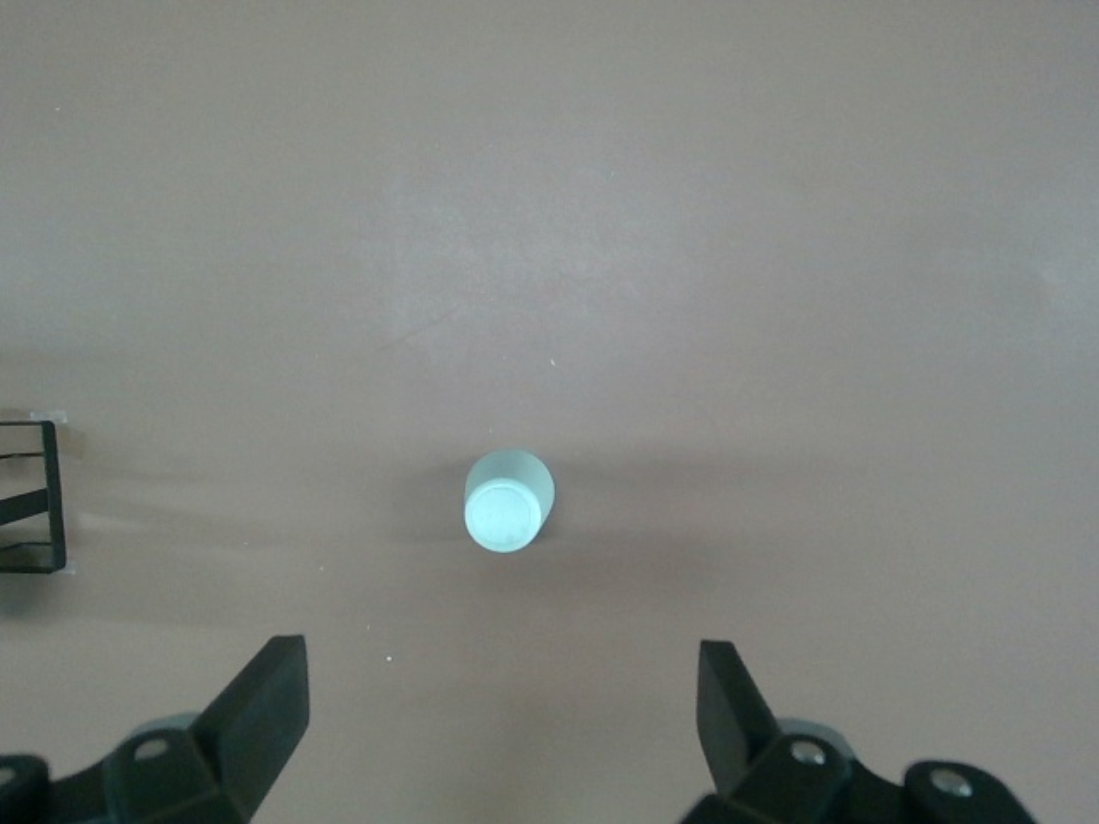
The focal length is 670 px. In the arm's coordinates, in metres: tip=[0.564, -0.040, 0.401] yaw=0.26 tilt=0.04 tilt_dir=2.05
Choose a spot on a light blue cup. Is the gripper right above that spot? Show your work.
Light blue cup: pixel (509, 484)
Spot straight below the gripper: (540, 448)
Offset right in the picture ≈ -0.022 m
Offset up in the picture ≈ -0.016 m
Picture right, in the arm's axes = (cos(yaw), sin(yaw)) = (cos(0.26), sin(0.26)) = (0.966, 0.257)
Picture up, in the arm's axes = (-sin(yaw), cos(yaw)) = (-0.257, 0.966)
Move = offset right × picture right + offset up × picture up = -0.022 × (0.966, 0.257) + (-0.016) × (-0.257, 0.966) = (-0.017, -0.021) m
New position = tip + move = (0.564, -0.040) + (-0.017, -0.021) = (0.547, -0.061) m
Length of the move = √((-0.017)² + (-0.021)²) = 0.027 m
Lined up (within 0.02 m)? 0.027 ≥ 0.02, so no
